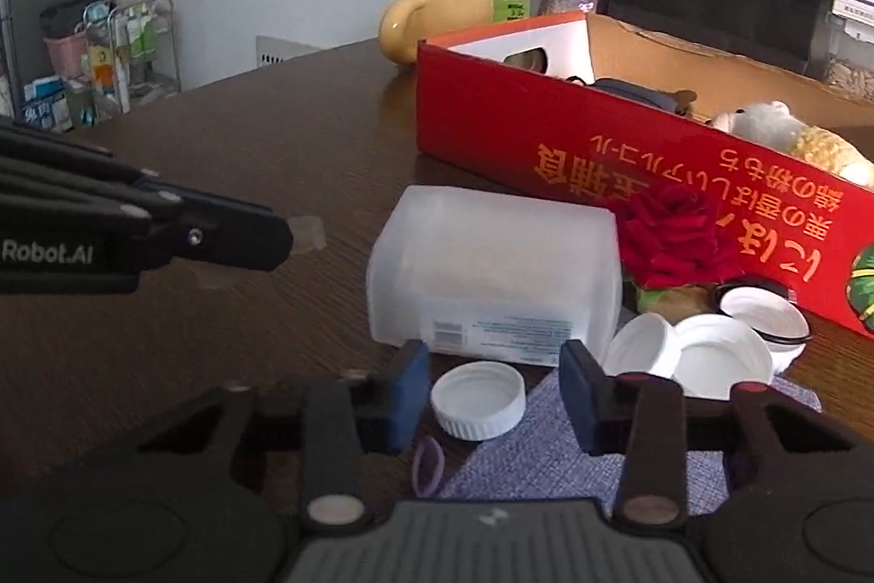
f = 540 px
[request] Does the white plastic lid @ (477,400) have a width larger than 1cm?
[reply] Yep.
[request] Could you tell me how far apart the purple cloth @ (536,462) and the white plastic lid @ (477,400) really are? Round it.
[reply] 3cm.
[request] which is deeper the white plastic lid @ (477,400) or the plush toy @ (765,123)
[reply] The plush toy.
